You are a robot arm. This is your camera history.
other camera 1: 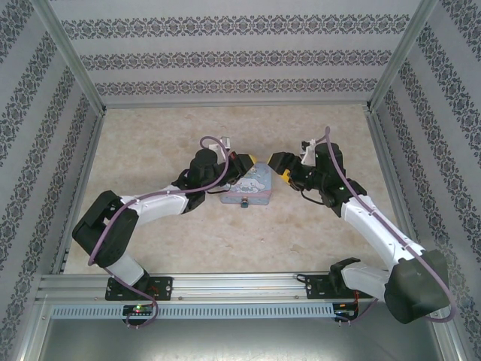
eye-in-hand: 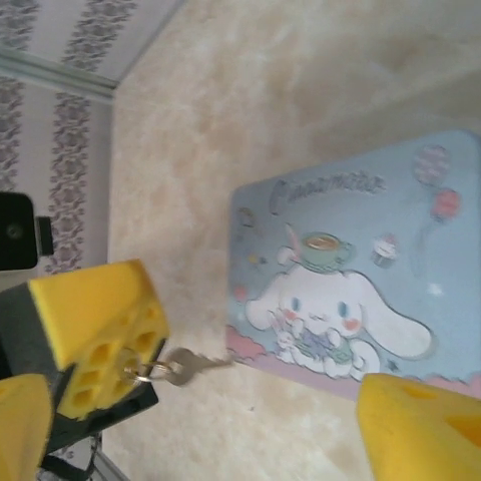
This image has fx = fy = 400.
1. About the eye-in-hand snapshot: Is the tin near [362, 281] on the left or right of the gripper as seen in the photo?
right
